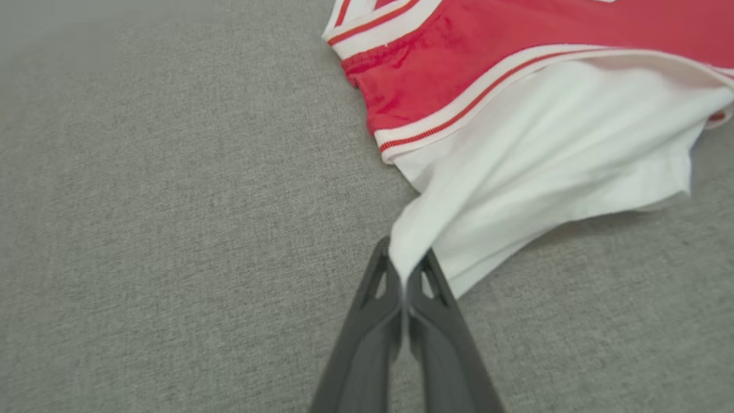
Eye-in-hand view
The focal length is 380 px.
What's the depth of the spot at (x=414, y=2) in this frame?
0.205 m
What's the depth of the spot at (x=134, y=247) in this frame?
0.167 m
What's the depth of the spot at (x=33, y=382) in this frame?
0.143 m
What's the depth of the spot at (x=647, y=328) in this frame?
0.118 m
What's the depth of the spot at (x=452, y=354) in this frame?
0.067 m
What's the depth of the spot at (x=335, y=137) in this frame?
0.181 m
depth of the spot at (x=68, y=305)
0.158 m
